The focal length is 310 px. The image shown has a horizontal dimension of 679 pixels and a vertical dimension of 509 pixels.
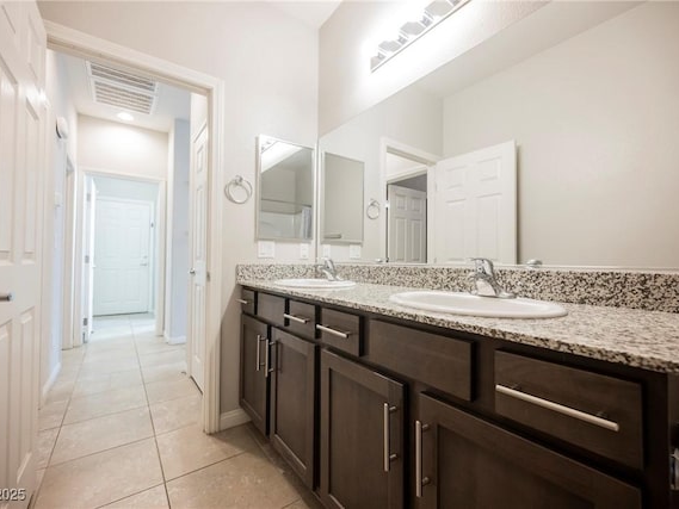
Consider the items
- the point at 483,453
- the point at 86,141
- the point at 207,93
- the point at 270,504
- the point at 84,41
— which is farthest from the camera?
the point at 86,141

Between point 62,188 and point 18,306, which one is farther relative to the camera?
point 62,188

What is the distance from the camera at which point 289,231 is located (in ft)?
6.87

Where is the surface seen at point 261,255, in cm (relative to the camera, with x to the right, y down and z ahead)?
(-49, 1, 197)

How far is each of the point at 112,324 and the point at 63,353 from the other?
4.92 feet

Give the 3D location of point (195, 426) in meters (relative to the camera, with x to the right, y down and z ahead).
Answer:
(-0.84, 1.00, 1.81)

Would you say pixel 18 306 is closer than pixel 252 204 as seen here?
Yes

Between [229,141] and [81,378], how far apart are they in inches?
87.9

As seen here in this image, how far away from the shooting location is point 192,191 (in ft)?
8.84

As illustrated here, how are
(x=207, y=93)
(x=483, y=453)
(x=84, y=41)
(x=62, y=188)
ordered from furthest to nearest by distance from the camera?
(x=62, y=188) → (x=207, y=93) → (x=84, y=41) → (x=483, y=453)

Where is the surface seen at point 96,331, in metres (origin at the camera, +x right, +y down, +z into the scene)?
(-3.10, 0.99, 3.96)

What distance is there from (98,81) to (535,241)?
3.60 meters

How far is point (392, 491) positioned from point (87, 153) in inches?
173

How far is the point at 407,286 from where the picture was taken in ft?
4.94

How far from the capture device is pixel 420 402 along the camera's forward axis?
77 cm

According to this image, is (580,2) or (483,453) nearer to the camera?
(483,453)

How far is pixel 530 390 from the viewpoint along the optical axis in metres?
0.56

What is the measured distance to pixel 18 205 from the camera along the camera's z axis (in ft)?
3.37

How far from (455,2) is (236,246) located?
162cm

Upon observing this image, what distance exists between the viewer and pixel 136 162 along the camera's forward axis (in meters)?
3.76

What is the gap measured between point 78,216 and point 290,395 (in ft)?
11.4

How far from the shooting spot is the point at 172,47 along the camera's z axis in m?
1.70

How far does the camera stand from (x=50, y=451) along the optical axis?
1.54 metres
